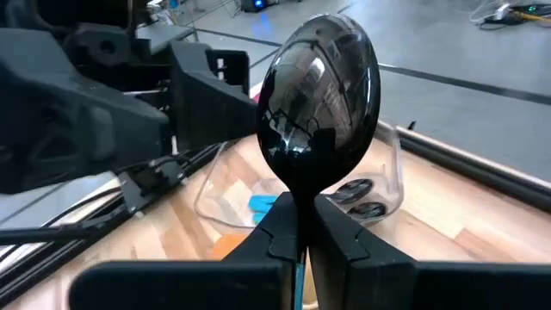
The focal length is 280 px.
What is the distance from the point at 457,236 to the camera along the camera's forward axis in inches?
13.31

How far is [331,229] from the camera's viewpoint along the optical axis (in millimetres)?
74

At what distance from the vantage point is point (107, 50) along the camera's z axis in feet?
0.473

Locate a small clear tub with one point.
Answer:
(378, 172)

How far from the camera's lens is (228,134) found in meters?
0.114

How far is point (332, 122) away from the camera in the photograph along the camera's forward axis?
0.086 meters

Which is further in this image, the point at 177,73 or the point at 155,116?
the point at 177,73

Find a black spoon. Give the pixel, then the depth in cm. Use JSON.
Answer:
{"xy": [323, 95], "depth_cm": 8.6}

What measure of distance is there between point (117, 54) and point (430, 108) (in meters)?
1.995

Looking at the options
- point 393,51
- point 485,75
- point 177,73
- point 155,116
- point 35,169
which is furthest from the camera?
point 393,51

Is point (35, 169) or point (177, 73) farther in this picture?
point (177, 73)

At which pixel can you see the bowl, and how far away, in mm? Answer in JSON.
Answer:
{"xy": [236, 191], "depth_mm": 517}

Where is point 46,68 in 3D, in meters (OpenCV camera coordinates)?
(-0.081, -0.031, 0.099)

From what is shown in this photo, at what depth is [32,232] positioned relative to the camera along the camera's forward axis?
476 millimetres

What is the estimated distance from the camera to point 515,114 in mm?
1554

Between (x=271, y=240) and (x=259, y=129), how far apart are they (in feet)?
0.132

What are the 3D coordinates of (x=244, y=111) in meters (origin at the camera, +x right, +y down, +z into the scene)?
(-0.012, -0.017, 0.105)

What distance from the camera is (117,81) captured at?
0.146m

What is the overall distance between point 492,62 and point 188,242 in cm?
236.5

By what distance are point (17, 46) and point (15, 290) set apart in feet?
1.996
